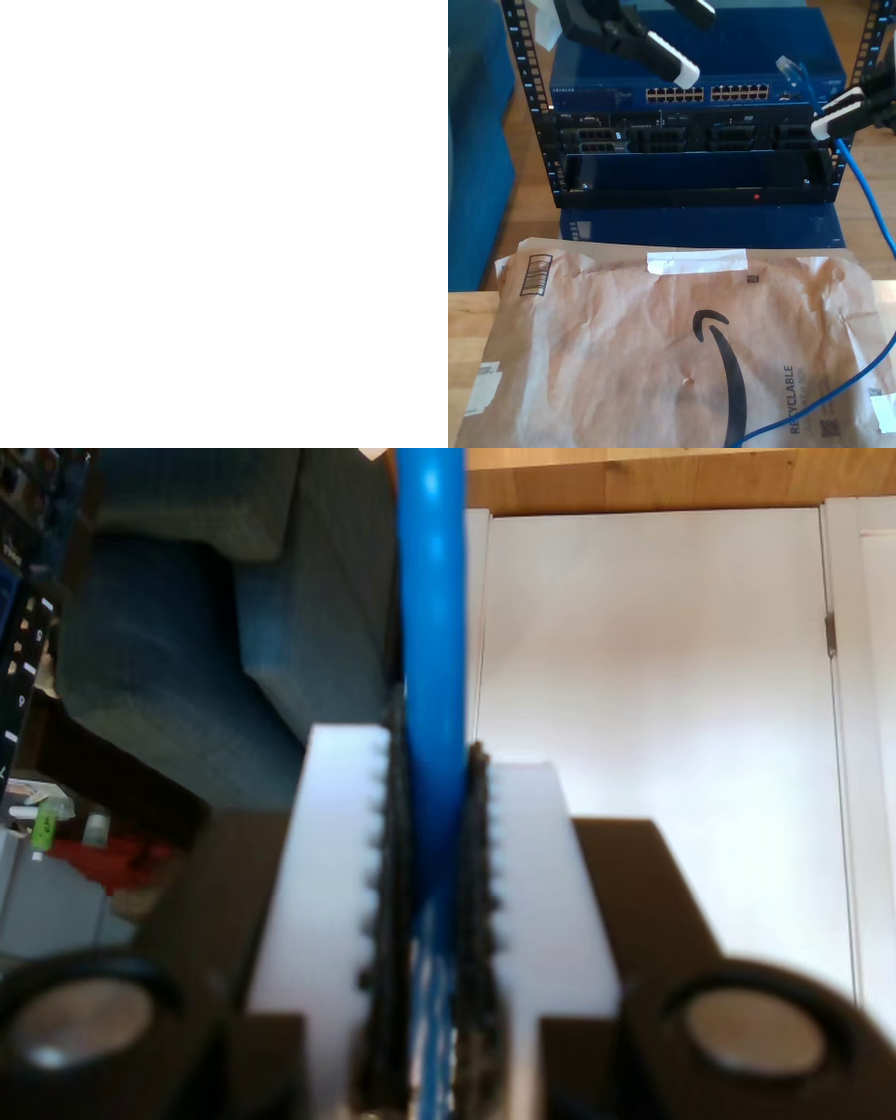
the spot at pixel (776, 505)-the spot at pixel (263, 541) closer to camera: The spot at pixel (263, 541).
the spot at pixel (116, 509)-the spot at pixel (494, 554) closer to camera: The spot at pixel (116, 509).
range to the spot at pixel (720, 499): 6.5 feet.
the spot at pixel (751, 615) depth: 6.3 feet.
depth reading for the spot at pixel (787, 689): 6.0 feet.
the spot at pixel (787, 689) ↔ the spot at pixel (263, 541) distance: 3.8 feet.
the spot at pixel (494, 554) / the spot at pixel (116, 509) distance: 3.7 feet.
